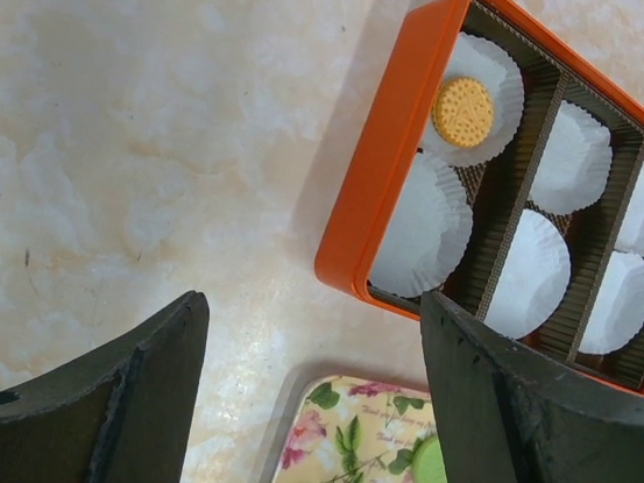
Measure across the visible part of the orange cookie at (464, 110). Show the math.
True span ≈ 4.9 cm
Edge pixels: (453, 145), (475, 80)
Span in the image = √((475 − 453)² + (145 − 80)²) = 69 px
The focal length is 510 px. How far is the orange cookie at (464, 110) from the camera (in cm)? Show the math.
Distance from the camera = focal length × true span / span in the image = 510 × 4.9 / 69 = 36.2 cm
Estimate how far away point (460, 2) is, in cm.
28.7
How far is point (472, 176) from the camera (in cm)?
36.6
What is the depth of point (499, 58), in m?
0.350
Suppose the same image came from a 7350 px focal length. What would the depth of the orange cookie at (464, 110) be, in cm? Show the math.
Distance from the camera = focal length × true span / span in the image = 7350 × 4.9 / 69 = 522.0 cm
